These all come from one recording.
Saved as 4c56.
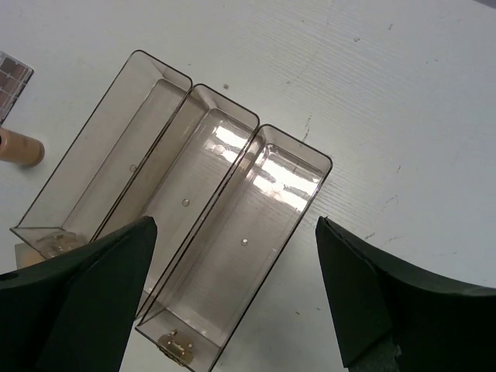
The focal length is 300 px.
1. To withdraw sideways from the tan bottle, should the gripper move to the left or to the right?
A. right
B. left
A
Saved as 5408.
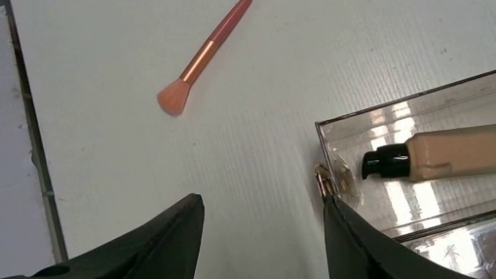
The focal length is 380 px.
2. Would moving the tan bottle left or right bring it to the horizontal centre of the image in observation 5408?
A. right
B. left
B
